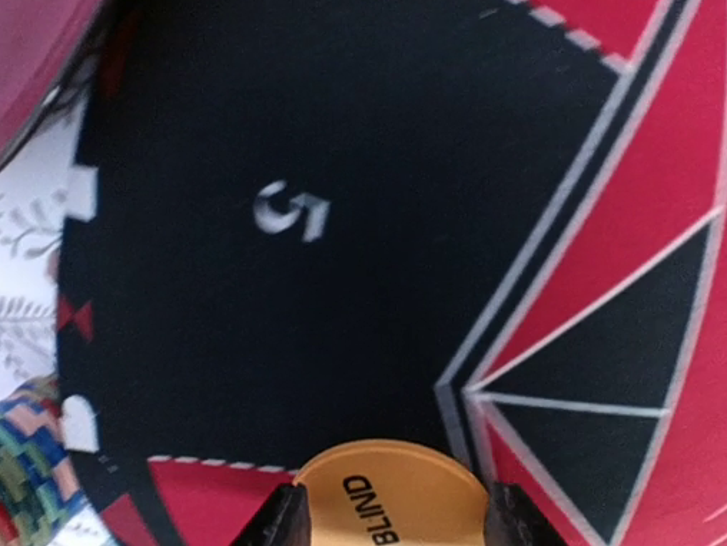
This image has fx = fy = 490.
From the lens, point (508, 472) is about 0.094 metres away.
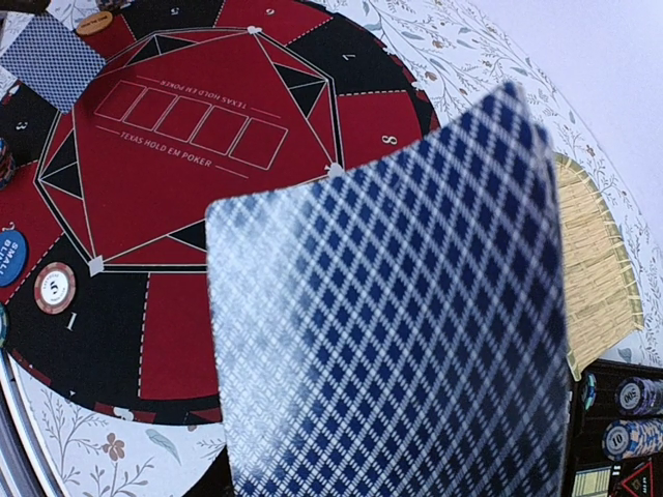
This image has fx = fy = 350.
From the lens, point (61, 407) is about 0.181 metres away.
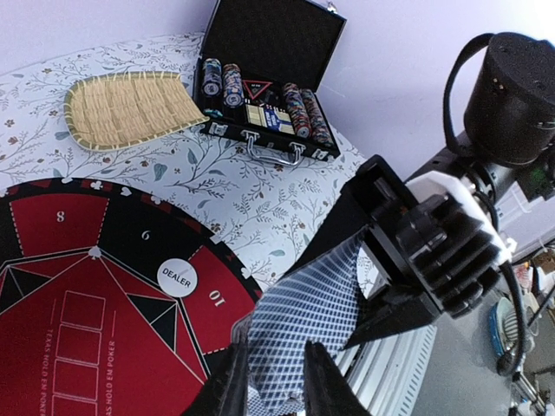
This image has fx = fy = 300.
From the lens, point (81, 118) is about 0.358 metres away.
